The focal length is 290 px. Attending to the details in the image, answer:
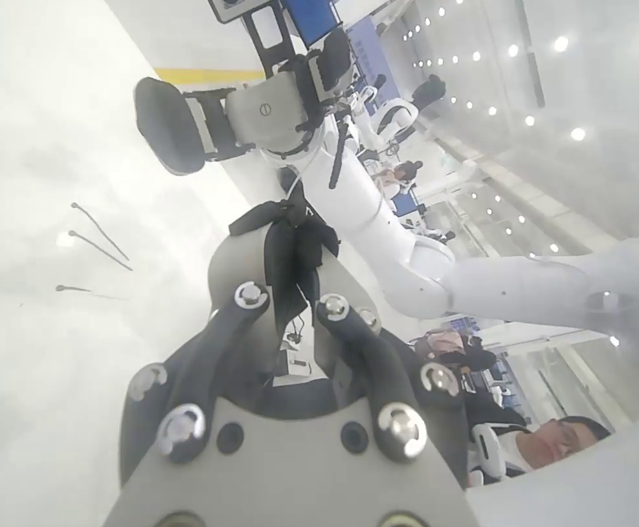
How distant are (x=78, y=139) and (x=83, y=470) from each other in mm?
362

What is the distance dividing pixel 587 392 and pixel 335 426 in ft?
20.71

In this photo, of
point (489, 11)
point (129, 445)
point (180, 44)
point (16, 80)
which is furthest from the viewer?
point (489, 11)

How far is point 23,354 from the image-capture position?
0.24 m

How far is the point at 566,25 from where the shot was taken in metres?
4.01

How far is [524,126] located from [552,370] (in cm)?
423.9

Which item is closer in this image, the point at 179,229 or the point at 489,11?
the point at 179,229

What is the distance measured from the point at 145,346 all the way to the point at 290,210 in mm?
313

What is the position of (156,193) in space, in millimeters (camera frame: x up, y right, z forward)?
(112, -256, 426)

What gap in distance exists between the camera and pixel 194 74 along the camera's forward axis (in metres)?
1.89

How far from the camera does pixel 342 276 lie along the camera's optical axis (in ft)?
0.36

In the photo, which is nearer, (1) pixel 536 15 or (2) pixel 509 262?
(2) pixel 509 262

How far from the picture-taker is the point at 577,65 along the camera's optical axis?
414.3 centimetres

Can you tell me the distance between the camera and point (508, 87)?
17.415 ft

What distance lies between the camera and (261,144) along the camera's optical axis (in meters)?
0.22

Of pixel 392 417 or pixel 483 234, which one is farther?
pixel 483 234

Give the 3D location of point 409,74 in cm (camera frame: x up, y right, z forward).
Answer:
(424.2, 198.6, 612.2)

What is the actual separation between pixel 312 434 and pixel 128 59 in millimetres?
649

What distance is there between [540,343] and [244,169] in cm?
512.3

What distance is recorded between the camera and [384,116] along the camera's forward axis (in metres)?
2.21

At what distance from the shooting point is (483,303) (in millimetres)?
411

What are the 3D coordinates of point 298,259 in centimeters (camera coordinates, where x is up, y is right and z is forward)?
(0.2, -0.9, 12.3)

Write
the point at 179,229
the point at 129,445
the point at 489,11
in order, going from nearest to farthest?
the point at 129,445 → the point at 179,229 → the point at 489,11
